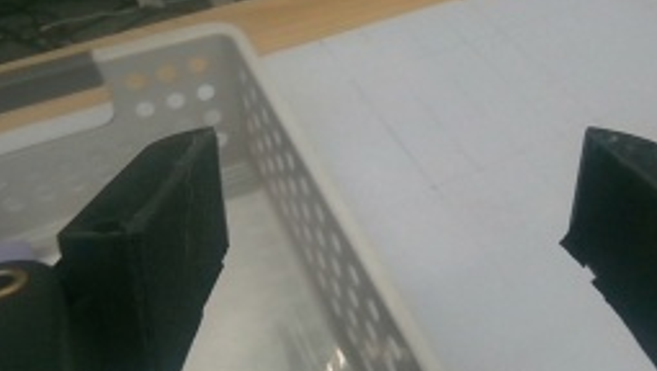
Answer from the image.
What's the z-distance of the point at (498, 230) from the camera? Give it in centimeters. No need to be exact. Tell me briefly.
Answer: From the viewpoint of this photo, the point at (498, 230) is 29 cm away.
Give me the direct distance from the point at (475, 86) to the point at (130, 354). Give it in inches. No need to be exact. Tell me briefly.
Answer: distance from the point at (475, 86) to the point at (130, 354) is roughly 13 in
